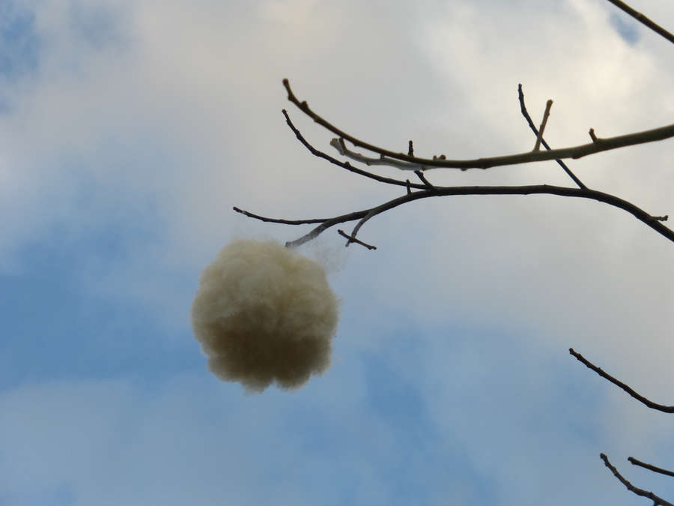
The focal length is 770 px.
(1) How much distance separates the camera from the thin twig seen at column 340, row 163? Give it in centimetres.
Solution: Approximately 56.7 centimetres
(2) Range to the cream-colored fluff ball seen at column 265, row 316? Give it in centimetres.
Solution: Approximately 50.8 centimetres
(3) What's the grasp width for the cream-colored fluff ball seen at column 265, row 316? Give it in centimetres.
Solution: Approximately 10.6 centimetres
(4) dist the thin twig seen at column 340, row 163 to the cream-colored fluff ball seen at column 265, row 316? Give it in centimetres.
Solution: Approximately 13.3 centimetres
